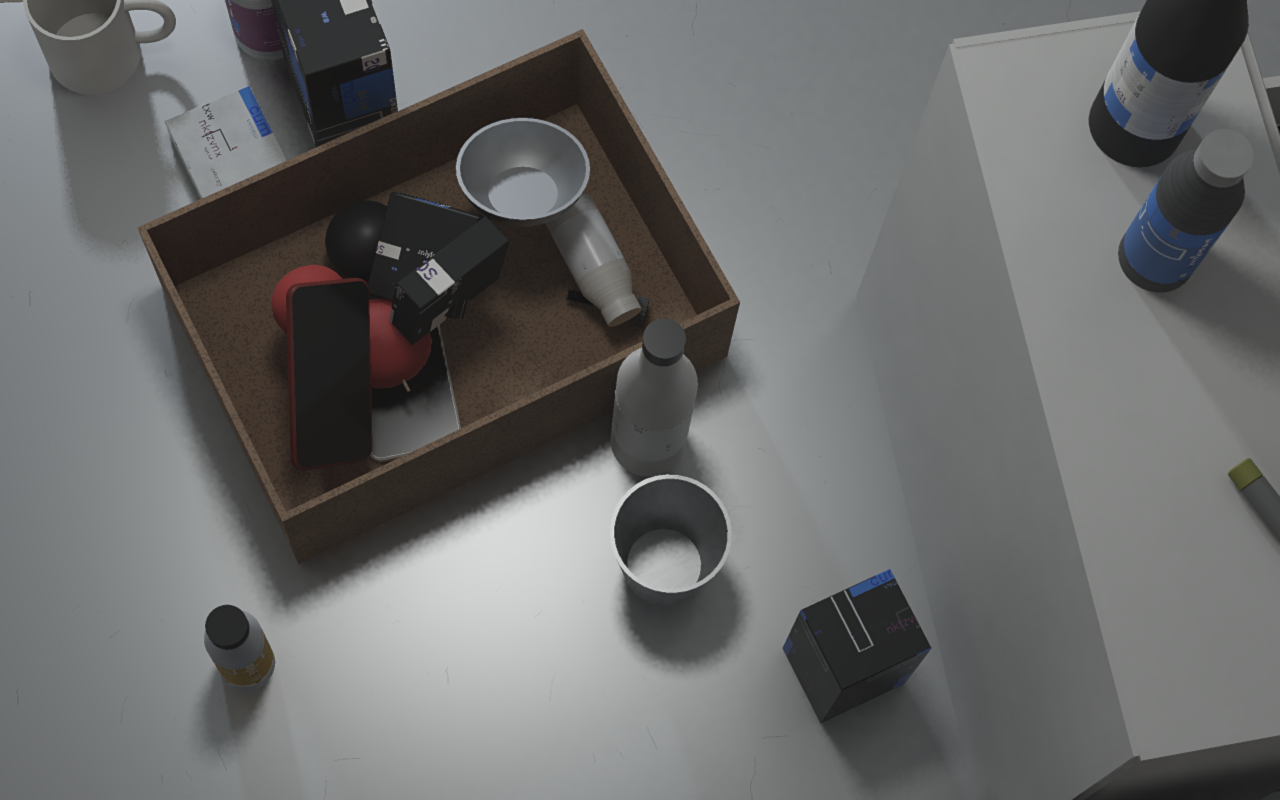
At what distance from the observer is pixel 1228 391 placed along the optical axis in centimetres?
135.5

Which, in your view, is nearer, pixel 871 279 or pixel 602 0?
pixel 871 279

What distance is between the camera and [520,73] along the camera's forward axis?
1.767 meters

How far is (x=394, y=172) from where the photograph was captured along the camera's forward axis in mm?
1815

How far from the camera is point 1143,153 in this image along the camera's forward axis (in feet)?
4.537

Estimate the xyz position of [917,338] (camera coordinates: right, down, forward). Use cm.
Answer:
(20.4, -4.5, 164.1)

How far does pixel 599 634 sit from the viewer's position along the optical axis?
172.6cm

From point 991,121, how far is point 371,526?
609mm

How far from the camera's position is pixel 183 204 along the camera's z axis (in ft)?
5.999

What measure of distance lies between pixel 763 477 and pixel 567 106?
35.8 cm

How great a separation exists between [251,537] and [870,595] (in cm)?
48.6

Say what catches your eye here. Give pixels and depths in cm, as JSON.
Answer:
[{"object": "bottle", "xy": [1186, 212], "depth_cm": 127.4}, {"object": "bowl", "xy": [522, 171], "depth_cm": 176.2}]

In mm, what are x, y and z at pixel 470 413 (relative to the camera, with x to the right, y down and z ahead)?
(-135, 11, 1777)

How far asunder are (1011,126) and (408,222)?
1.688 feet

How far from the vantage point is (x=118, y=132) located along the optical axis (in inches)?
72.71

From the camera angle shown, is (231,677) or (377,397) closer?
(231,677)

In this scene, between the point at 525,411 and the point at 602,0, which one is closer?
the point at 525,411

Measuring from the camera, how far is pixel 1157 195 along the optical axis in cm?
129.4
